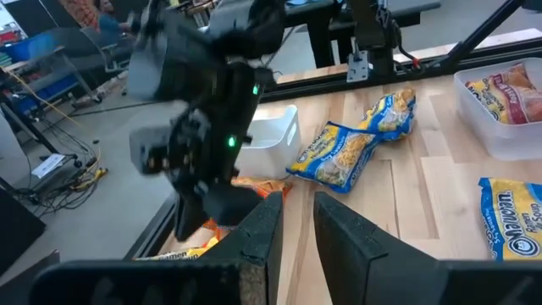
Can you confirm the blue-and-yellow packet at <330, 163> lies to the right of the end effector? Format: JSON -> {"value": true}
Is the white bin at <512, 141> to the gripper's left or to its right? Format: JSON -> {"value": "right"}
How far forward until the jaws are level with the blue-and-yellow packet at <330, 163> (cm)? Format: JSON -> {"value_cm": 31.5}
Along the approach direction, how far must the gripper still advance to reach the white bin at <512, 141> (cm)? Format: JSON -> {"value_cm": 25.1}
